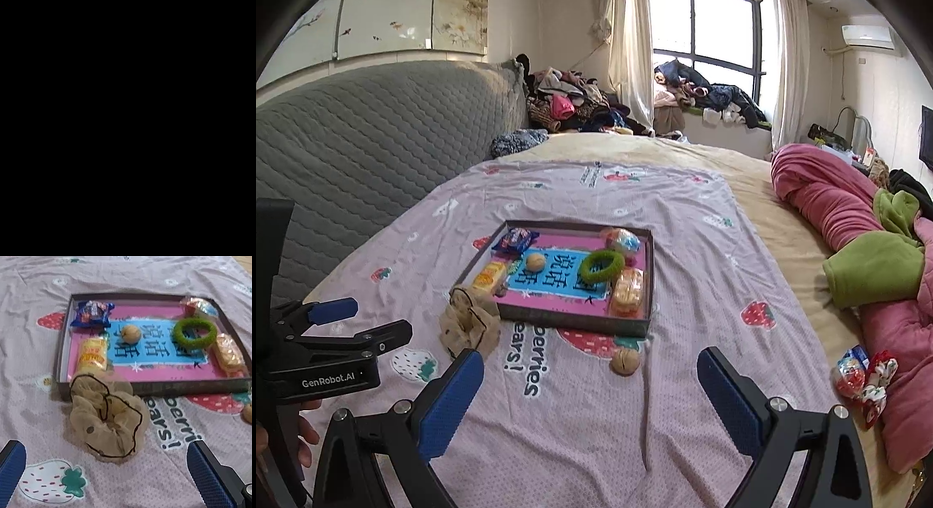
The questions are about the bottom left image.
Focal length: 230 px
Set the gripper width for the blue snack packet near (91, 313): how wide is it?
~6.1 cm.
If I'm looking through this camera, how far away is the orange wrapped snack near (227, 352)?
~33.1 cm.
Let's figure out how wide the beige scrunchie near (108, 419) is.
~9.2 cm.
